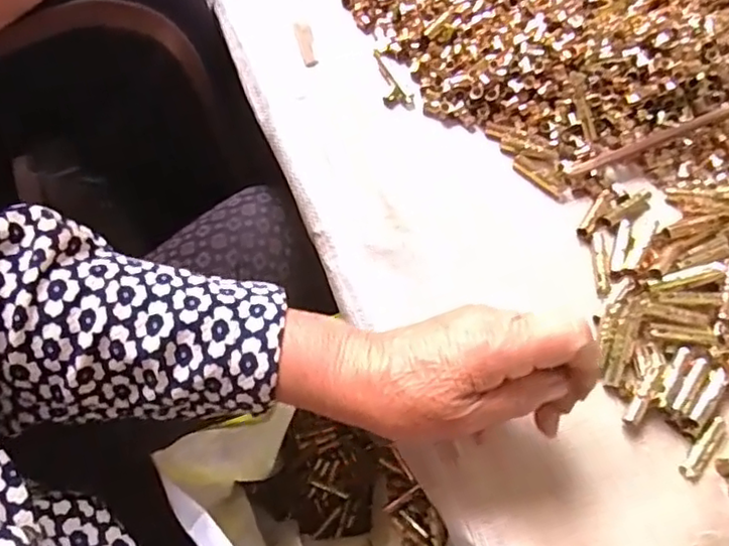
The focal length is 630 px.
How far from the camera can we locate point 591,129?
1.504 ft

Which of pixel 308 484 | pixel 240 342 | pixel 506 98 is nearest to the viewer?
pixel 240 342

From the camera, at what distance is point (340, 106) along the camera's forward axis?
45.2 cm

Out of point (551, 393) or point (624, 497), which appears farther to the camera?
point (624, 497)

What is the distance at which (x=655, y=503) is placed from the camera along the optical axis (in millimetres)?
365

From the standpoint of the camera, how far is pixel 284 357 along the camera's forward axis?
1.022 ft

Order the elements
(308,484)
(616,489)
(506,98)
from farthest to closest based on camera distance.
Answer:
(308,484)
(506,98)
(616,489)

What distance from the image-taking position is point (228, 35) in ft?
1.589

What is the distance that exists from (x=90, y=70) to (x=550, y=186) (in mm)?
349

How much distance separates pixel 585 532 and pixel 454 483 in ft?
0.239

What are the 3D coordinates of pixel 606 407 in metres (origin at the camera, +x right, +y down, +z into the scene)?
(0.140, 0.079, 0.382)

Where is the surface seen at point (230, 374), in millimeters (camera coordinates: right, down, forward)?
(-66, 50, 309)

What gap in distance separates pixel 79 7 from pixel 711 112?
0.449 m

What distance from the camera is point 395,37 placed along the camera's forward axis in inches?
18.81

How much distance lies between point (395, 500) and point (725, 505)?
0.288 metres

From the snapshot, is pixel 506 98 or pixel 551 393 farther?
pixel 506 98

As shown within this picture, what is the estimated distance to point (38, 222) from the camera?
0.313 meters

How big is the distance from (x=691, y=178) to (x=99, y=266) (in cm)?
39.9

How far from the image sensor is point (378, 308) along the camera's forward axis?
0.392 m

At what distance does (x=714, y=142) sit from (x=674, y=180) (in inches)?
1.93

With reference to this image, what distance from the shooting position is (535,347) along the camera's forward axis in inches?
11.56

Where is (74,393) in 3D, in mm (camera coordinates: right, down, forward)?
(-147, 61, 313)

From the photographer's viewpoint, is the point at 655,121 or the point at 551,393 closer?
the point at 551,393
